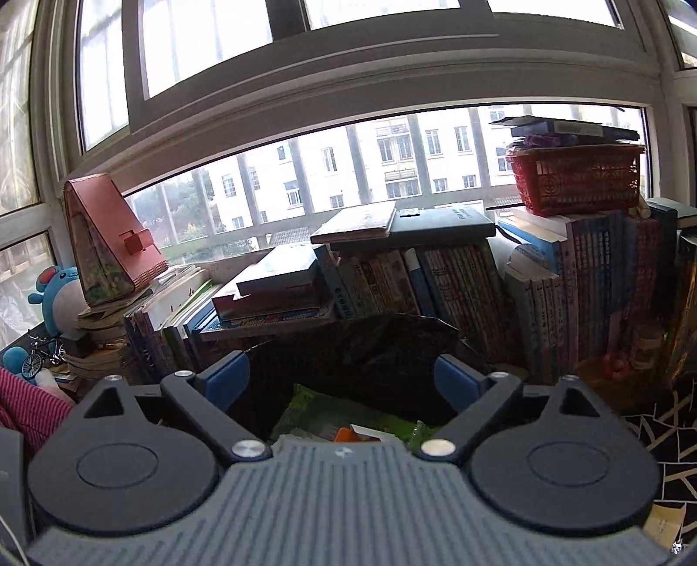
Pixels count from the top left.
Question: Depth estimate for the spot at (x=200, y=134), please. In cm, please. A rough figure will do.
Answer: 50 cm

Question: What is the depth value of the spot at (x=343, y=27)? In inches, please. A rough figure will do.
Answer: 15 in

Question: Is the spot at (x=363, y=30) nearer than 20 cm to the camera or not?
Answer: no

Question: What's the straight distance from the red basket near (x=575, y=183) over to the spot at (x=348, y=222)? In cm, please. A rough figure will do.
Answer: 31 cm

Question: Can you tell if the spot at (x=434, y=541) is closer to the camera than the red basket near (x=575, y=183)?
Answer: yes

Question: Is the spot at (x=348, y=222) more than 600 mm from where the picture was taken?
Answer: no

